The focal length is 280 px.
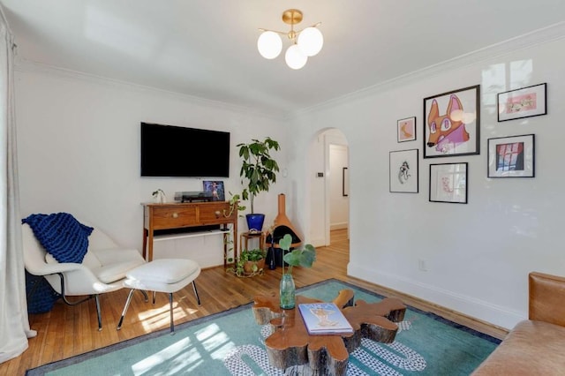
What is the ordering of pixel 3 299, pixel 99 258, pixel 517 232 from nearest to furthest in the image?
pixel 3 299, pixel 517 232, pixel 99 258

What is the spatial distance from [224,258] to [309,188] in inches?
65.9

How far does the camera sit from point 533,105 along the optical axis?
7.25ft

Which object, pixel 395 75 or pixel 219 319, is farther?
pixel 395 75

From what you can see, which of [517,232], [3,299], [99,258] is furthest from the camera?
[99,258]

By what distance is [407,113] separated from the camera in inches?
121

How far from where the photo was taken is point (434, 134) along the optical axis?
111 inches

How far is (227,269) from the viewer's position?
3906 millimetres

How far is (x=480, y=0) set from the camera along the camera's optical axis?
1785mm

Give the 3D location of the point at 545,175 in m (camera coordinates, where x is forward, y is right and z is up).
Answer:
(2.17, 2.03, 0.10)

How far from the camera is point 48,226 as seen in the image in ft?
8.01

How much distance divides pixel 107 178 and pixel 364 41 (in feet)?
9.88

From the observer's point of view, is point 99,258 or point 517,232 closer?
point 517,232

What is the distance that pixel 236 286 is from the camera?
3.27m

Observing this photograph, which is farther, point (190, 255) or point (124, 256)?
point (190, 255)

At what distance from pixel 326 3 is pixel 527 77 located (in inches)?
69.1

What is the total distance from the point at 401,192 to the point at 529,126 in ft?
4.01

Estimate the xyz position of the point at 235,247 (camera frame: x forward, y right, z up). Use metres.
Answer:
(3.87, -0.65, -0.82)

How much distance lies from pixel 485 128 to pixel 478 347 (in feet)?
5.80

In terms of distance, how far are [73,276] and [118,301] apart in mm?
750

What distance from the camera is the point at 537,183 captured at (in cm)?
221

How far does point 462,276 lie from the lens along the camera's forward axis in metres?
2.64

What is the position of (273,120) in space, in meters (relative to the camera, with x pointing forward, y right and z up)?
(4.64, -0.15, 1.12)
